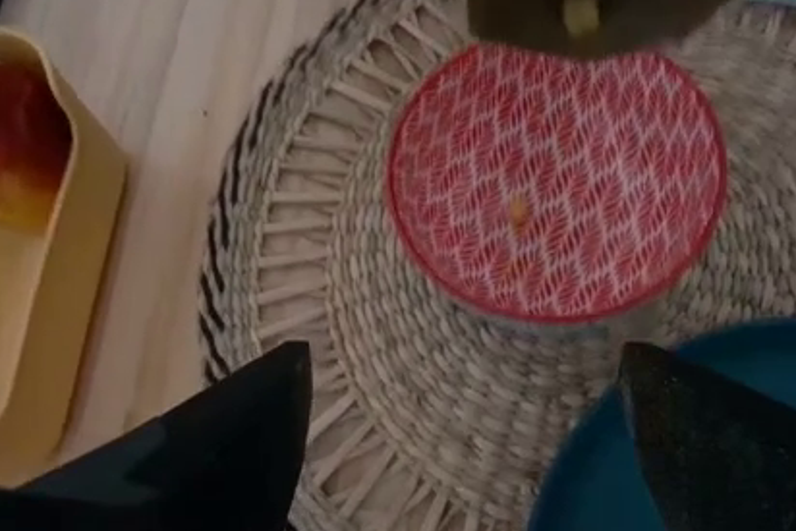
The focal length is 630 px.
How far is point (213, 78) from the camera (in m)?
0.344
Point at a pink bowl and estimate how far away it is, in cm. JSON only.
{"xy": [557, 161], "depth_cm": 23.0}
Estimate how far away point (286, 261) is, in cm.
29.6
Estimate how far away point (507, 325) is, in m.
0.265
